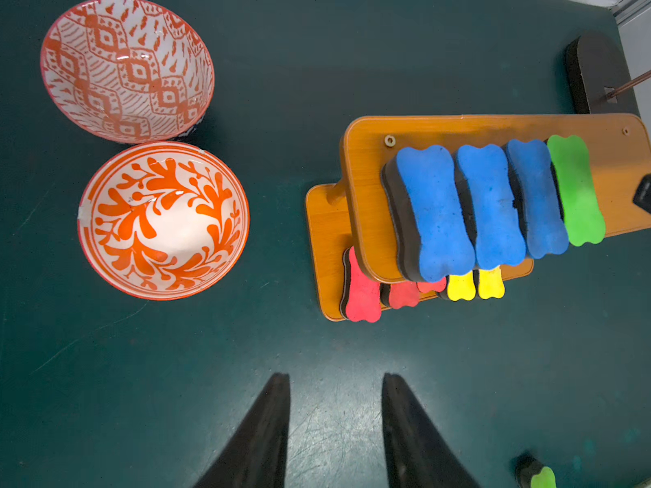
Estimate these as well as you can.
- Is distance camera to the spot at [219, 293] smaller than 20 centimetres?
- no
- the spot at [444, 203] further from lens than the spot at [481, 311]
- no
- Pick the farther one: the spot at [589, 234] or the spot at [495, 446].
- the spot at [495, 446]
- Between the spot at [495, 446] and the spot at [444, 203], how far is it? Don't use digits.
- thirty-three centimetres
